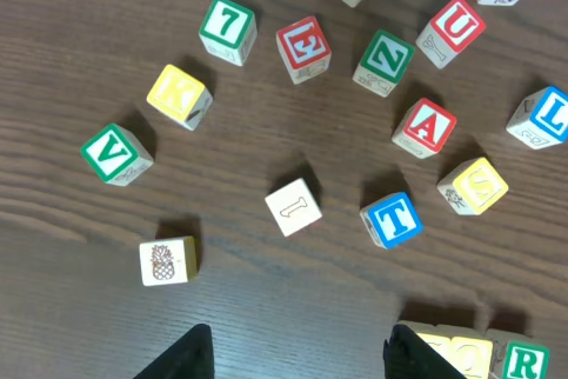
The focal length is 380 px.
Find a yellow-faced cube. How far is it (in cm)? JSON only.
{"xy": [180, 98], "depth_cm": 25.9}
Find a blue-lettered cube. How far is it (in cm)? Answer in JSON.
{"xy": [392, 221], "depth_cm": 26.2}
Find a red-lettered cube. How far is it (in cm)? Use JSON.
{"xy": [300, 39], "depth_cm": 26.1}
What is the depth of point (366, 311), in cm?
29.2
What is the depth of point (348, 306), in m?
0.291
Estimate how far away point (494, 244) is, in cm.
29.4
